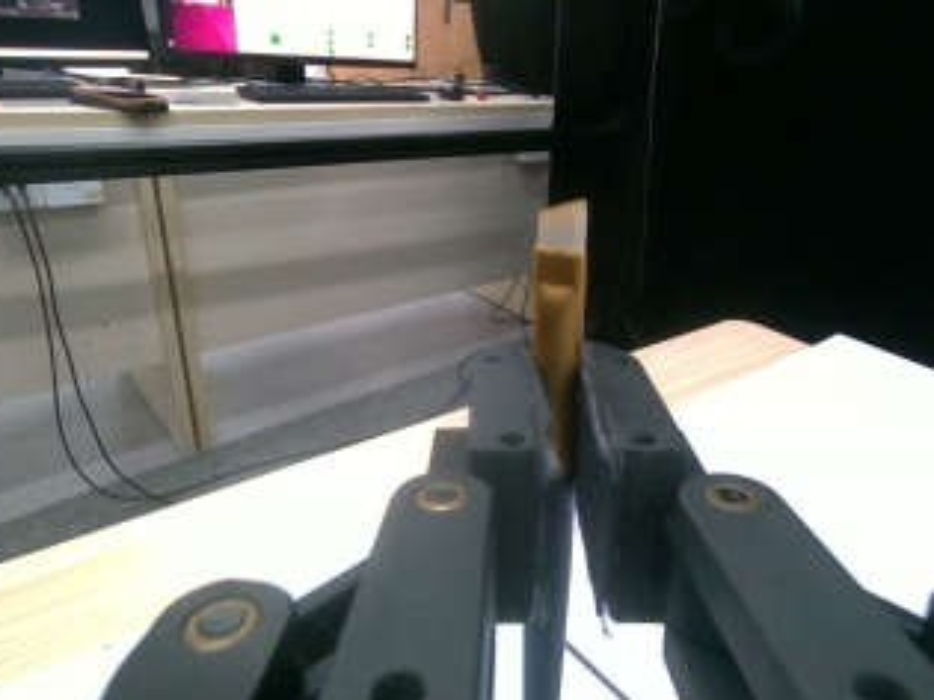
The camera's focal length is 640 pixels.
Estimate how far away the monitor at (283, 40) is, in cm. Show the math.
Actual size ≈ 60.5 cm
Edge pixels: (161, 40), (413, 40)
Size in the image = 413 - 161 = 252 px
Depth = focal length × actual size / size in the image = 640 × 60.5 / 252 = 153.7 cm
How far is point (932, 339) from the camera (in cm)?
115.3
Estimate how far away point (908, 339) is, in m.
1.188
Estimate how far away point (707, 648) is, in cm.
7.1
